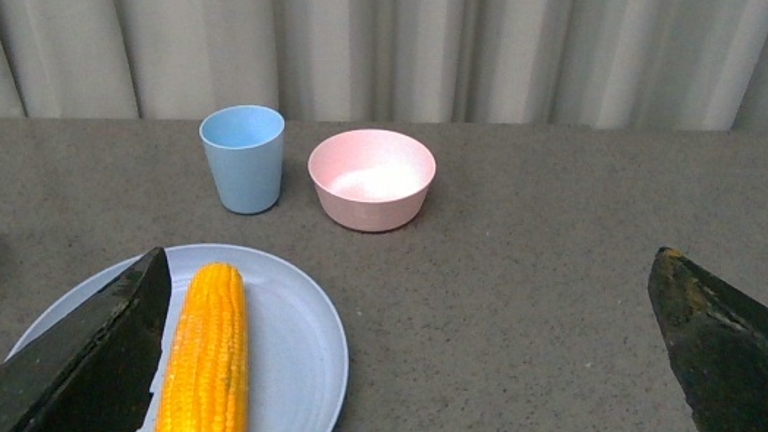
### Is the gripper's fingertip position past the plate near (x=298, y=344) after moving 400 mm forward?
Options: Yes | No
Yes

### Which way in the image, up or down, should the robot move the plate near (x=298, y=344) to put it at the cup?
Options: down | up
up

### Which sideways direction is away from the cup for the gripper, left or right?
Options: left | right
right

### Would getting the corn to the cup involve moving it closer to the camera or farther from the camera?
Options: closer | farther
farther

